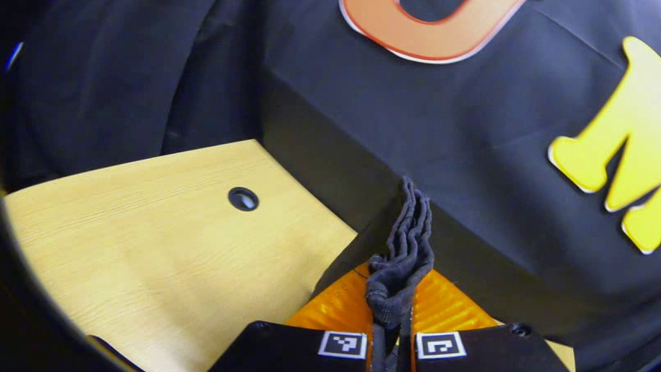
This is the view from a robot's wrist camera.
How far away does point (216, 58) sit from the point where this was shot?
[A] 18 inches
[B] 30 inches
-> A
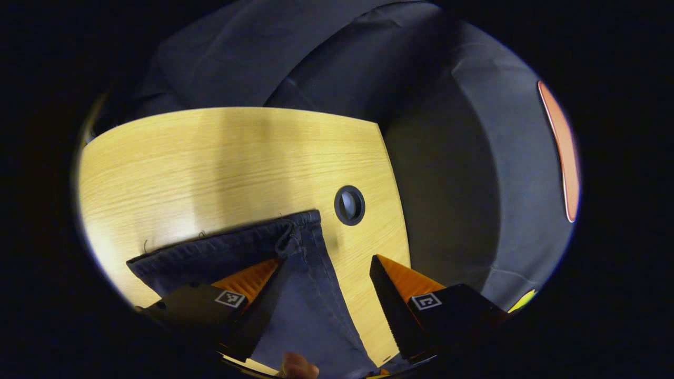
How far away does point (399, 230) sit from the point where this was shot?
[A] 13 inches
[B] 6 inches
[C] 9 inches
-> A
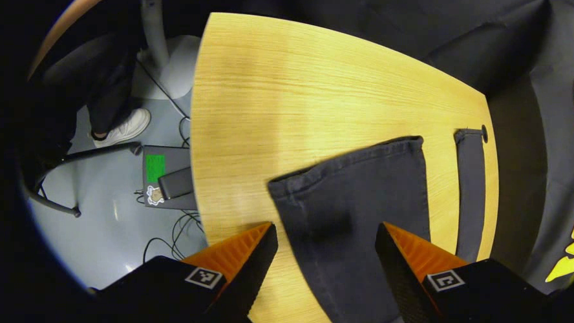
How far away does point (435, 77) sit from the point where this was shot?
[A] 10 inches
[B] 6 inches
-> A
